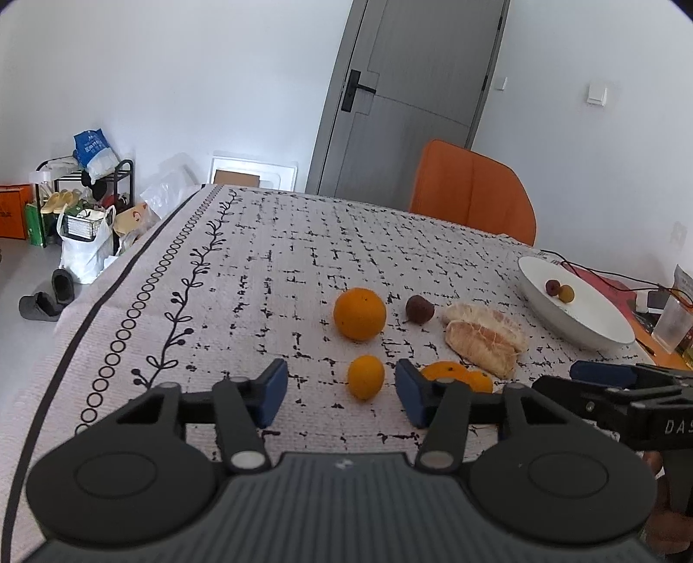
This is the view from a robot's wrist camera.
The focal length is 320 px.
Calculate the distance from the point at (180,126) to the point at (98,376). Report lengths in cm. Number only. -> 169.2
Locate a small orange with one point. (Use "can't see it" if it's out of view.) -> (366,376)
